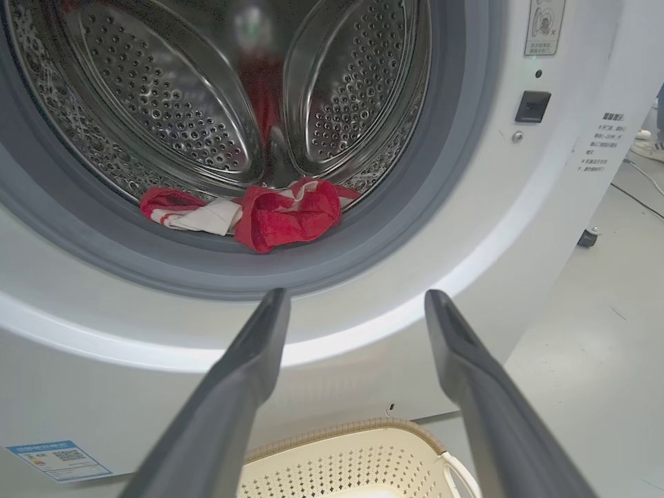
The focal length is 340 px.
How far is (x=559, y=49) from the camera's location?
0.616 feet

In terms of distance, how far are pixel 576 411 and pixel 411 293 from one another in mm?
433

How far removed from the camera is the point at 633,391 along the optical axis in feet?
1.728

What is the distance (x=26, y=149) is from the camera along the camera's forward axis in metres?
0.205

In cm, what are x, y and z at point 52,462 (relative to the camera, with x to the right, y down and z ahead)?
(-31.0, 23.7, 38.5)

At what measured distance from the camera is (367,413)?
43.7cm

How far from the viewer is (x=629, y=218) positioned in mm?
942

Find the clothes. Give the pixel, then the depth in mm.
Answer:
[261, 210], 308 mm

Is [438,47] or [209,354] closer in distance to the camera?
[438,47]

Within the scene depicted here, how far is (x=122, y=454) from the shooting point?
395mm

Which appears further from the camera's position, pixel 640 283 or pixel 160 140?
pixel 640 283

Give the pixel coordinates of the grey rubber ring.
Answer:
[198, 272]

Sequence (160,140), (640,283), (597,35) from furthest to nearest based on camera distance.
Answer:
1. (640,283)
2. (160,140)
3. (597,35)

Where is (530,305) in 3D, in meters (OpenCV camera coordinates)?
(0.210, 0.061, 0.336)

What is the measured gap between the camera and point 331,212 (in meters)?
0.309

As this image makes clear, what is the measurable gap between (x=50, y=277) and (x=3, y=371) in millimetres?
99

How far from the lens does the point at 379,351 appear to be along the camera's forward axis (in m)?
0.344

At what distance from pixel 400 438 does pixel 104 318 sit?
30.8 centimetres

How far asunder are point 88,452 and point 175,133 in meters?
0.418
